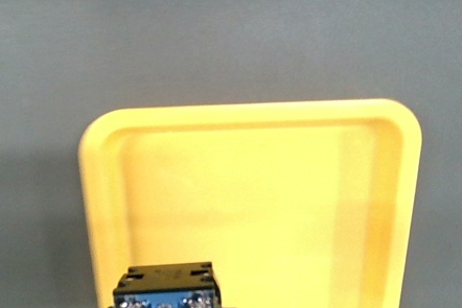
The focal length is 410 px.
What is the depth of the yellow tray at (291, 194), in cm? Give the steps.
True size ≈ 27.2 cm
Edges: (86, 205), (406, 249)
Apparent size = √((406 - 86)² + (249 - 205)²) = 323 px
Distance from the camera = focal length · true size / apparent size = 410 · 27.2 / 323 = 34.5 cm
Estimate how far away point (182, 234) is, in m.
0.365
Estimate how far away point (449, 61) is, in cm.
32.3
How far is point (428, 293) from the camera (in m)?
0.391
